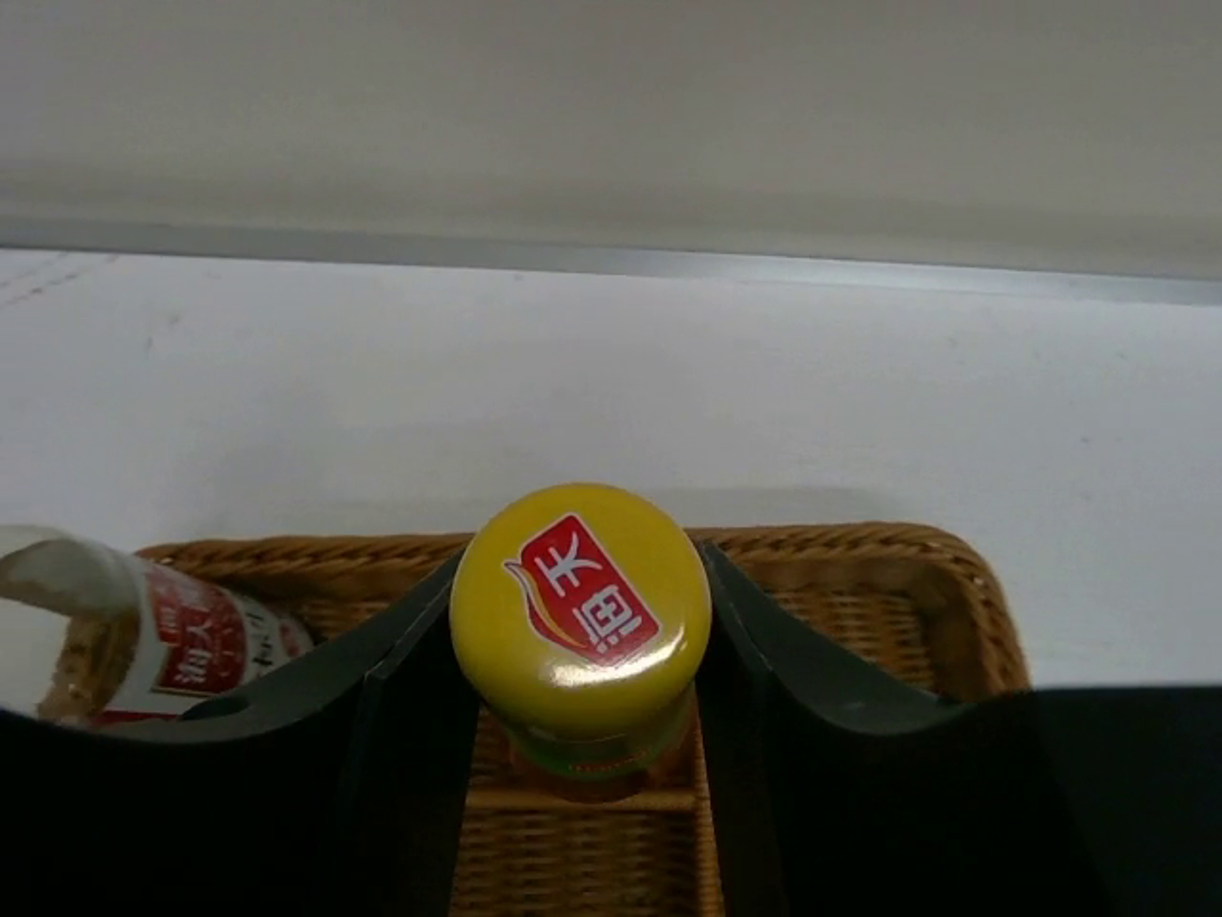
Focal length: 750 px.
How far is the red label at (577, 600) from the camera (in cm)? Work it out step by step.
Actual size: about 1.4 cm
Edges: (536, 632), (618, 569)
Size in pixels = sqrt((618 - 536)^2 + (632 - 569)^2) = 103 px
Depth = focal length * actual size / size in pixels = 750 * 1.4 / 103 = 10.2 cm
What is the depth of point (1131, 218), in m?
0.401
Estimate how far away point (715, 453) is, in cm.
39.8
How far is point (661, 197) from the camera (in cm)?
43.3
